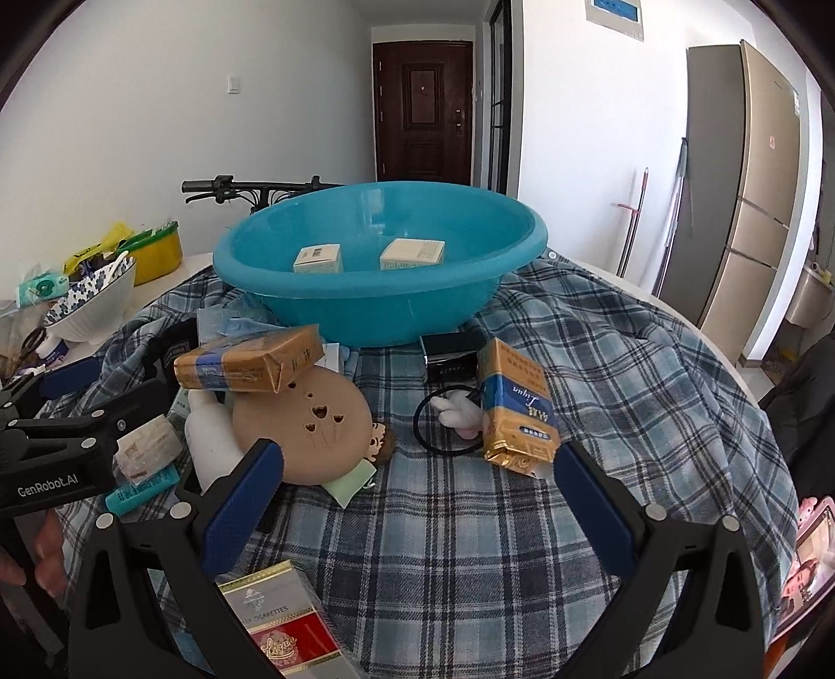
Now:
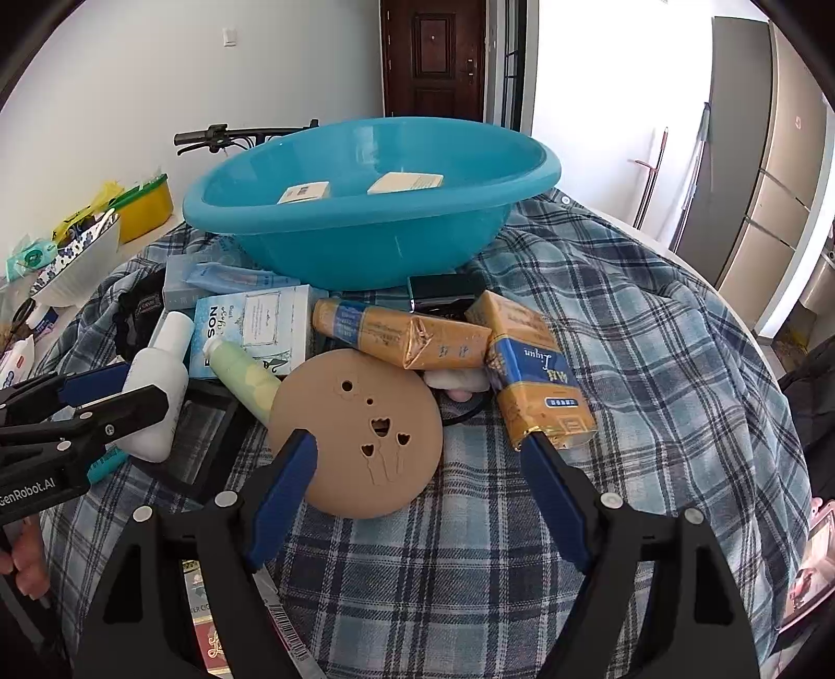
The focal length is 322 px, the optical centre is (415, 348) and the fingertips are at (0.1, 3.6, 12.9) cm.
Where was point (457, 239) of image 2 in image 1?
[460, 304]
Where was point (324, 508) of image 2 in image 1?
[355, 528]
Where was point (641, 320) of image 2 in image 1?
[620, 361]
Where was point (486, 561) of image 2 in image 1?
[499, 565]
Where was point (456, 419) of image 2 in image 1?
[459, 451]
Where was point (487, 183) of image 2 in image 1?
[484, 257]
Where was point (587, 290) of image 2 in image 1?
[573, 340]
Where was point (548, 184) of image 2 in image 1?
[534, 255]
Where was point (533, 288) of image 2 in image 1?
[526, 341]
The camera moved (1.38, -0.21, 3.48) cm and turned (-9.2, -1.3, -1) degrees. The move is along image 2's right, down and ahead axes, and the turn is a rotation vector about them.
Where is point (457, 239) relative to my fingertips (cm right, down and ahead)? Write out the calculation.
Match in image 1: (460, 304)
Lens distortion: too large to triangulate
Depth by eye ~ 19.8 cm
Right of the camera ~ 2.7 cm
Down from the camera ~ -7.0 cm
From the fingertips = (right, down, depth) - fingertips = (2.7, -7.0, 19.8) - (0.1, 3.6, 12.9) = (2.6, -10.6, 6.9) cm
Would the fingertips close on that exact spot? no
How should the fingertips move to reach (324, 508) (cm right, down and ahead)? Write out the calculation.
Match in image 1: (355, 528)
Lens distortion: too large to triangulate
Depth by eye ~ 11.6 cm
Right of the camera ~ -3.7 cm
Down from the camera ~ 6.5 cm
From the fingertips = (right, down, depth) - fingertips = (-3.7, 6.5, 11.6) - (0.1, 3.6, 12.9) = (-3.8, 2.9, -1.3) cm
Would the fingertips close on that exact spot? no
